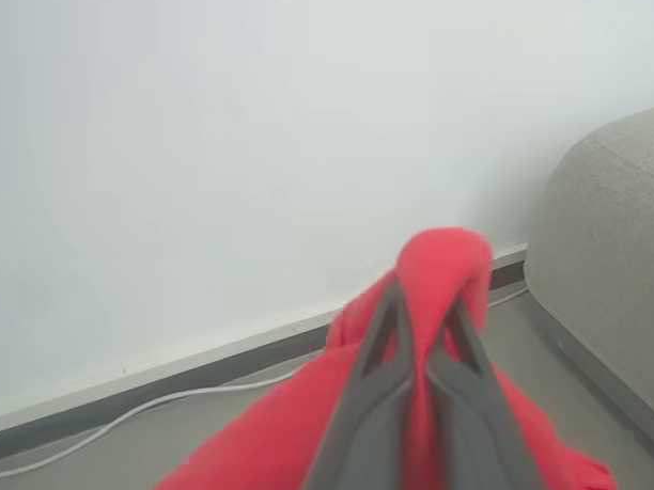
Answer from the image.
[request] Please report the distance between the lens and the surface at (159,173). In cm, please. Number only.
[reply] 57.9
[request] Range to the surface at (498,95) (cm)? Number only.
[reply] 64.9
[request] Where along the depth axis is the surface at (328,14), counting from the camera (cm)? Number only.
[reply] 53.4
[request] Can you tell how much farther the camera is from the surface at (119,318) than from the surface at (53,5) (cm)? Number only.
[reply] 19.7
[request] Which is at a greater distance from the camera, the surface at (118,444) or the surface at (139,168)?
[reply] surface at (118,444)
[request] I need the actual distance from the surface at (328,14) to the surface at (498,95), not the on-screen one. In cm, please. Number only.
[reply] 25.0
